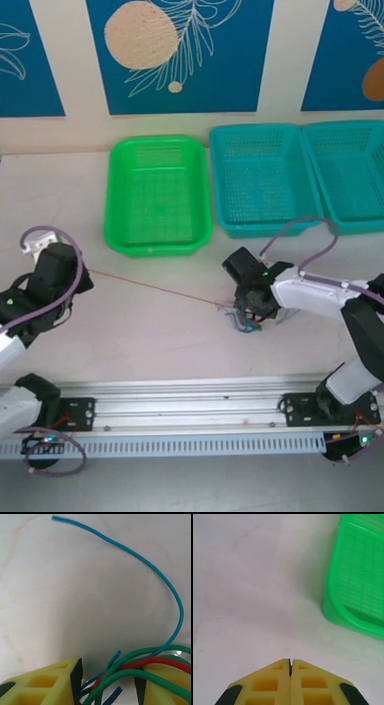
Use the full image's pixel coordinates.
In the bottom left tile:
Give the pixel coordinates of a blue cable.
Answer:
(153, 568)

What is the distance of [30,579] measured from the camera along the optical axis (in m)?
0.09

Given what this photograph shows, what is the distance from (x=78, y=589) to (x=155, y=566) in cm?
4.3

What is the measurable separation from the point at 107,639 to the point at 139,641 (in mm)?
18

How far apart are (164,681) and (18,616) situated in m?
0.09

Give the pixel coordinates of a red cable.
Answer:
(172,662)

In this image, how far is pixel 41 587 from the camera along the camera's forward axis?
0.09m

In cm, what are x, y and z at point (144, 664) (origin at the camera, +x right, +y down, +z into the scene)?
(2.4, 2.7, 7.7)

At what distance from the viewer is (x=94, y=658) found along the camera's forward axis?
0.10 m

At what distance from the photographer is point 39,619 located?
0.317ft

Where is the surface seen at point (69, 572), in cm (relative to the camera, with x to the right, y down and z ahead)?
(-1.4, -2.0, 9.0)

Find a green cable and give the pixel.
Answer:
(168, 647)

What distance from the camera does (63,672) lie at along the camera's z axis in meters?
0.07

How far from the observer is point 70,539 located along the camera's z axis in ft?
0.28

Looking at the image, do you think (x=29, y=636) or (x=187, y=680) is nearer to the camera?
(x=187, y=680)

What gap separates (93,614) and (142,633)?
3.0 centimetres

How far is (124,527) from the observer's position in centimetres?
8.1

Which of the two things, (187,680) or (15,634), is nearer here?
(187,680)

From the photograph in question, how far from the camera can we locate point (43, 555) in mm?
90
